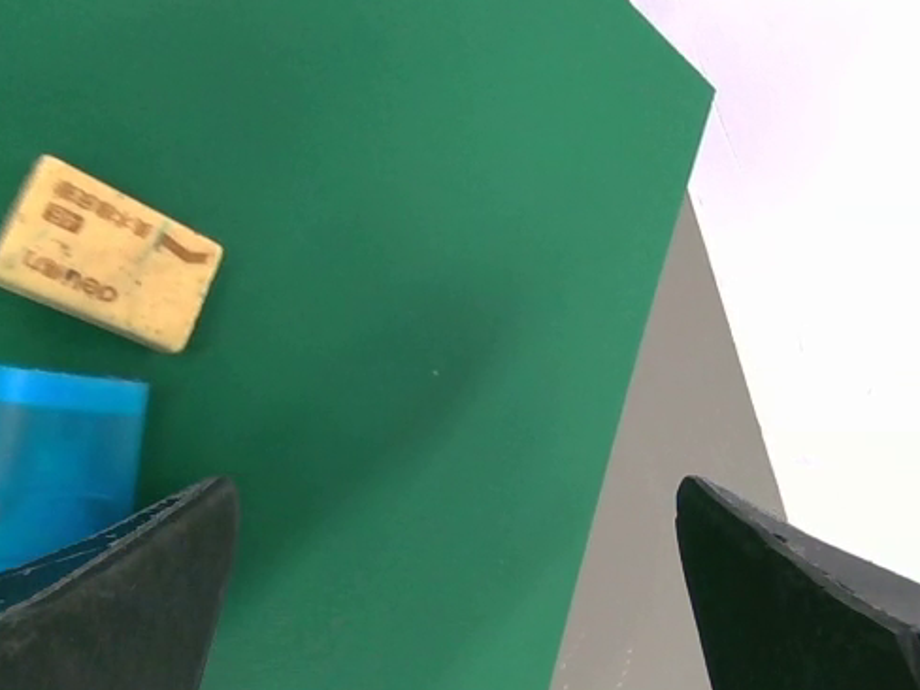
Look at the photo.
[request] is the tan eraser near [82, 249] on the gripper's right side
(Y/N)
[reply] N
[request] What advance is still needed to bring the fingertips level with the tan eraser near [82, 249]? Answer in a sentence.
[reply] Moving straight along its axis, the tool tip reaches the level of the tan eraser near [82, 249] after 15 millimeters.
